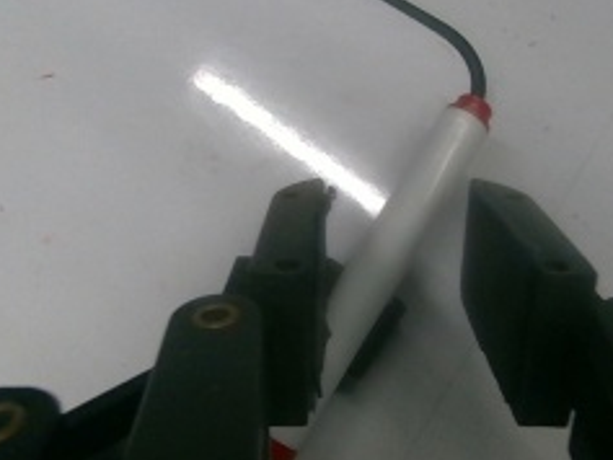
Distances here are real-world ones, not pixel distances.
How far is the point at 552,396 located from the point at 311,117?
7.9cm

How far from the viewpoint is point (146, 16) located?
0.456 ft

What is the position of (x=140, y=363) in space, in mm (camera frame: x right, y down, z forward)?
(-31, 25, 110)

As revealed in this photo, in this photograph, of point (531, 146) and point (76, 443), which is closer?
point (76, 443)

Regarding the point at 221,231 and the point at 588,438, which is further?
the point at 221,231

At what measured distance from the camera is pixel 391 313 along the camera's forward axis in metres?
0.113

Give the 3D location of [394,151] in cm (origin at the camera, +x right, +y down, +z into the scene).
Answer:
(2.0, -1.8, 12.4)

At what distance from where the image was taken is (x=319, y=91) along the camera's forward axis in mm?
130

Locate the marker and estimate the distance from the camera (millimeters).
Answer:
(391, 223), 113 millimeters

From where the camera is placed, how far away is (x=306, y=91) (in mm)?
130

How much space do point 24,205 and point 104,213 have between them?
17 mm

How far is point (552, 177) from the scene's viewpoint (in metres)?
0.125

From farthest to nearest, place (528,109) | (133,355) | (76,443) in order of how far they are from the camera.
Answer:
(528,109)
(133,355)
(76,443)

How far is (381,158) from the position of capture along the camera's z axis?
12.4 cm

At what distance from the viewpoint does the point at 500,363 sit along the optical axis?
81 millimetres

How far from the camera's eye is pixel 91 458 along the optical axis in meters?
0.065

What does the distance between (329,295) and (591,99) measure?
8.3 cm

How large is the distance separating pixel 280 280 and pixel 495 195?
40 mm
